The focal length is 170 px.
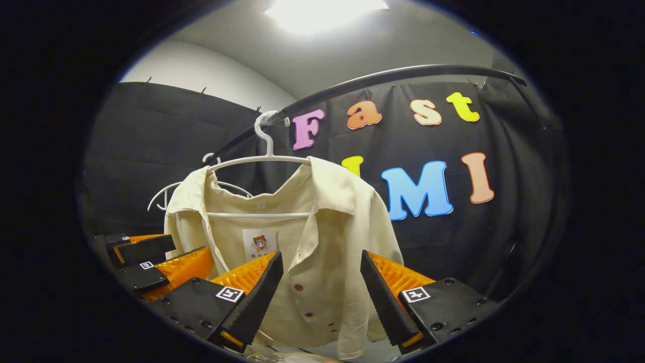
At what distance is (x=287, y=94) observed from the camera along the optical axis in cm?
236.9

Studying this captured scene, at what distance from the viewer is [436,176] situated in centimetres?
62.3

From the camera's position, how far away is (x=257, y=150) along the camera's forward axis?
117.7cm

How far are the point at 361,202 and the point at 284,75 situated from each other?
2.58m

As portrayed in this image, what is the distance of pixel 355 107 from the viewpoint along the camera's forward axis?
0.94m

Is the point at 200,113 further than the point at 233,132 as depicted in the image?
No

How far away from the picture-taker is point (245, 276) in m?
0.09

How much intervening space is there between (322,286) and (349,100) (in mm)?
1161

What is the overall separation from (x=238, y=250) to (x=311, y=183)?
163 millimetres

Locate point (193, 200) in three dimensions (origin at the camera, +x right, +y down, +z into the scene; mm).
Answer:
(-174, 23, 163)

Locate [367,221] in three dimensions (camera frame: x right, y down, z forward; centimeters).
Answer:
(6.2, 5.8, 21.9)

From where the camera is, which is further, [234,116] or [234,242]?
[234,116]

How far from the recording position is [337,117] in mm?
984

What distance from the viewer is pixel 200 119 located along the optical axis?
758mm

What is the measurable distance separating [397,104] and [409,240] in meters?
0.87

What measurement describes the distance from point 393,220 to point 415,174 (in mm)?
267

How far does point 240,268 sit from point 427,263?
775 mm

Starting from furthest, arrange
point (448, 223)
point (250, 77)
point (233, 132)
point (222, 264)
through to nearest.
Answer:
1. point (250, 77)
2. point (233, 132)
3. point (448, 223)
4. point (222, 264)

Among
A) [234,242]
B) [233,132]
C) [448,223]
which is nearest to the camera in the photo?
[234,242]

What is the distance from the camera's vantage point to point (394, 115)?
80.2 centimetres

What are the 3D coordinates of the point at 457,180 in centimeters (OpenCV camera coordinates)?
(62.2, -2.4, 56.7)

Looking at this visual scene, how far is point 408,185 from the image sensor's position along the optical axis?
683mm

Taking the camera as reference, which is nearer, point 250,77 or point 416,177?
point 416,177
